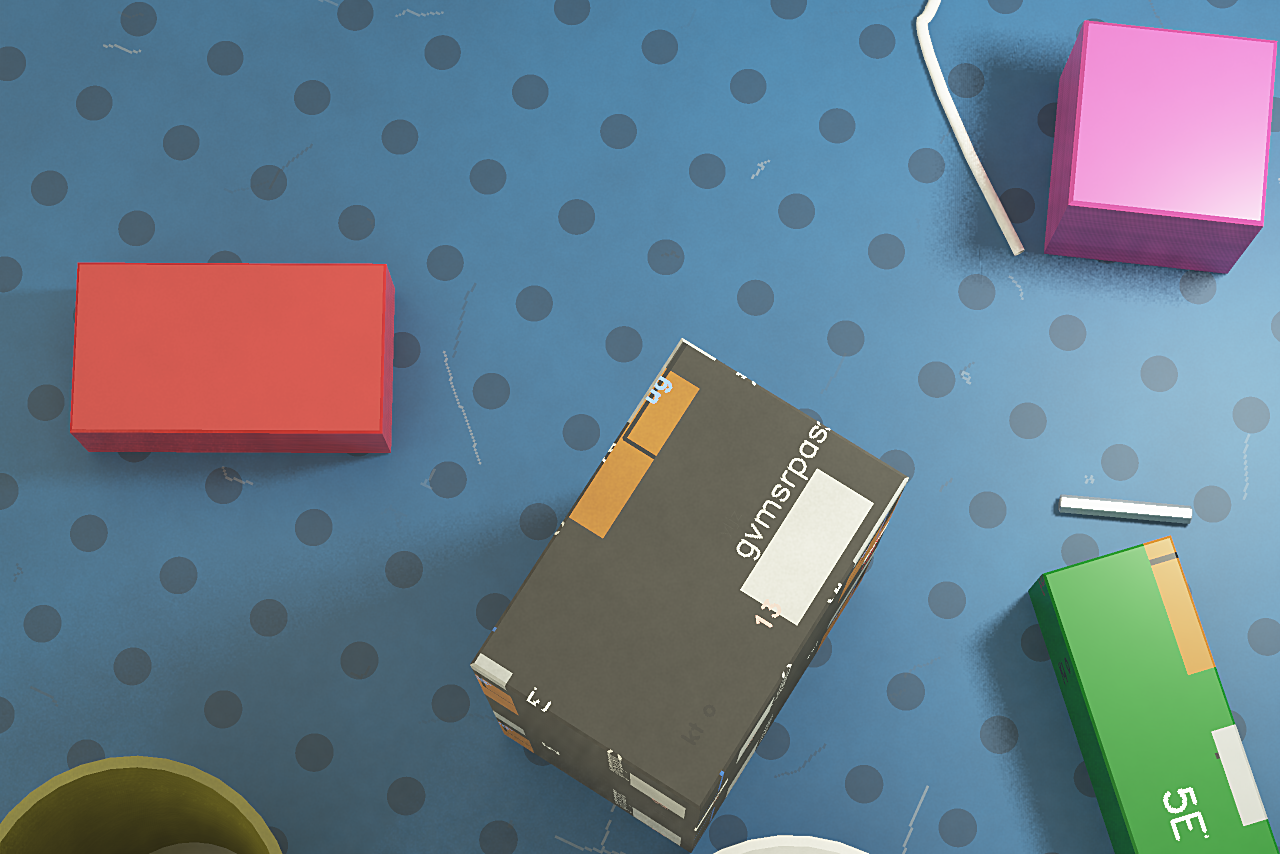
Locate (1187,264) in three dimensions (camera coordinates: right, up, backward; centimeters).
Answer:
(16.7, 5.0, -89.8)

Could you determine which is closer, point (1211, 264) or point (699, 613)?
point (699, 613)

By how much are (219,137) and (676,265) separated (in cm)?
14.8

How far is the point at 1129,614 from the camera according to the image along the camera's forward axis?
847 mm

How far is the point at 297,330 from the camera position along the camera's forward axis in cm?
87.0

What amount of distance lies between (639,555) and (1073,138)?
0.222 m

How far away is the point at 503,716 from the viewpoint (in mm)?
808

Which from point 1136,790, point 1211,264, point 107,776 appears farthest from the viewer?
point 1211,264

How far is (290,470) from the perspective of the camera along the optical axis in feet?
2.929

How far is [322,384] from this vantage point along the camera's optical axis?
2.842 feet

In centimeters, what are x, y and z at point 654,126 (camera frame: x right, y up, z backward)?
(0.5, 9.3, -91.4)

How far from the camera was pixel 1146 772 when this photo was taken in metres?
0.838

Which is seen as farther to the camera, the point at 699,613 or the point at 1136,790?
the point at 1136,790

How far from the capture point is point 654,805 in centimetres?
77.7

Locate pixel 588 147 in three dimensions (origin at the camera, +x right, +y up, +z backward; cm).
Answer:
(-1.6, 8.7, -91.3)

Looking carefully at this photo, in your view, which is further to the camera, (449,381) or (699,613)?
(449,381)

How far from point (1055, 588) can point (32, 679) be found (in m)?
0.305

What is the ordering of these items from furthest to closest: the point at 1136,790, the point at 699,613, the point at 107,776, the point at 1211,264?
the point at 1211,264
the point at 1136,790
the point at 107,776
the point at 699,613

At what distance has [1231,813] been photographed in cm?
83.6

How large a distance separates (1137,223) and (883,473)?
181mm

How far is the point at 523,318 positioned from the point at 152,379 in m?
0.115

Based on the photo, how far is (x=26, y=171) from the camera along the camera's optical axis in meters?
0.912

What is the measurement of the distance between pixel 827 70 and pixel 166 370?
0.225m
